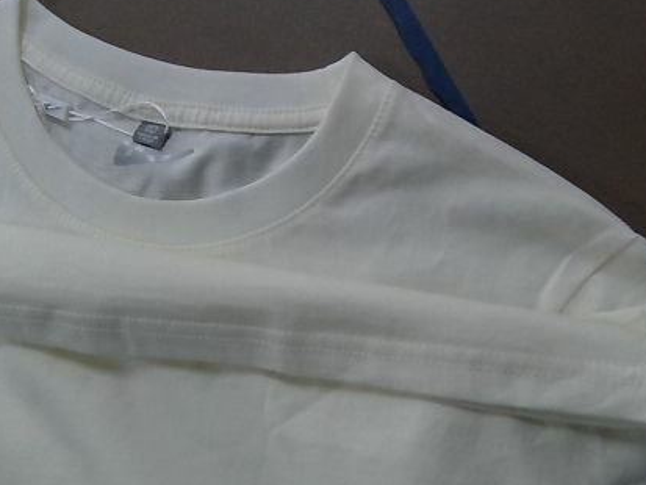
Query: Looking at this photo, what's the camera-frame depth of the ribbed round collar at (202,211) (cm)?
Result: 31.1
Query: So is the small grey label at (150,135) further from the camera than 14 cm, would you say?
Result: yes
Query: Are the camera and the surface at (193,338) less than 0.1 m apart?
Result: no
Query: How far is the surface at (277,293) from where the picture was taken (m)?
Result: 0.288
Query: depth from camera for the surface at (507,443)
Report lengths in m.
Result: 0.283
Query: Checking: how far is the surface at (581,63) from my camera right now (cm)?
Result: 29.7
